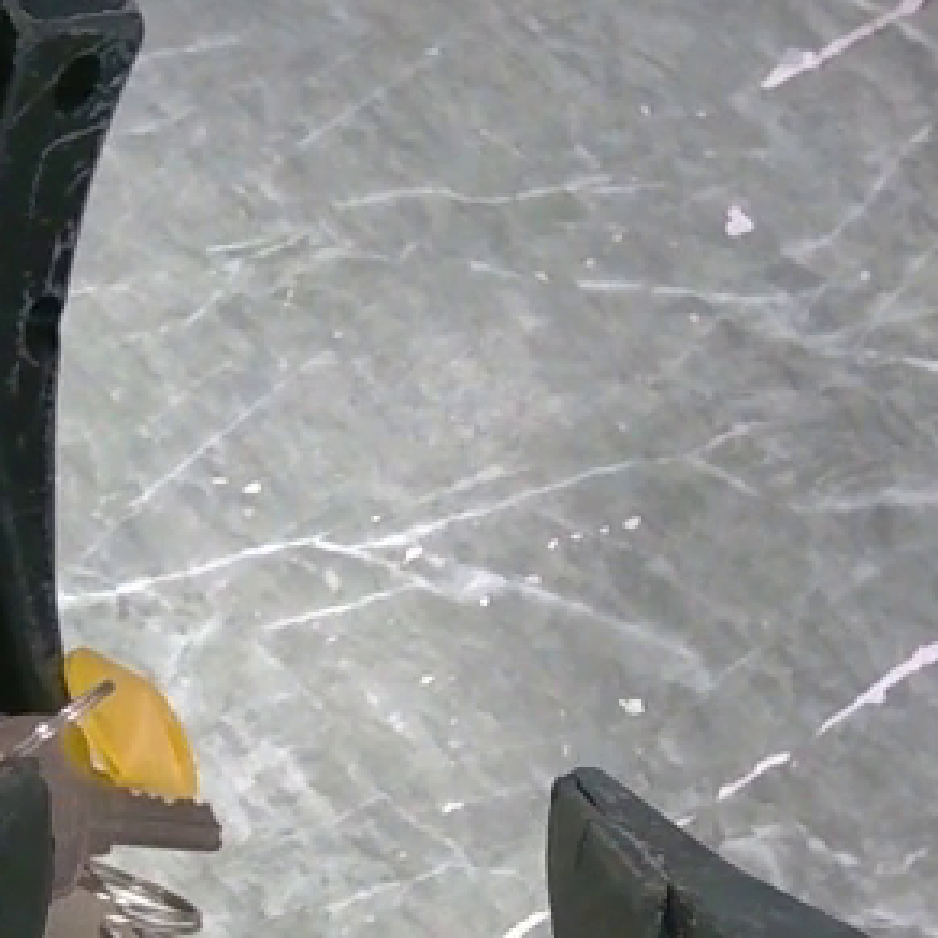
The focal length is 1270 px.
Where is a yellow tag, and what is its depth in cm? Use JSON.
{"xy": [133, 739], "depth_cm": 19.1}
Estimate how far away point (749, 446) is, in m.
0.482
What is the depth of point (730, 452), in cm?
48.2
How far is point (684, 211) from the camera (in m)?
0.509
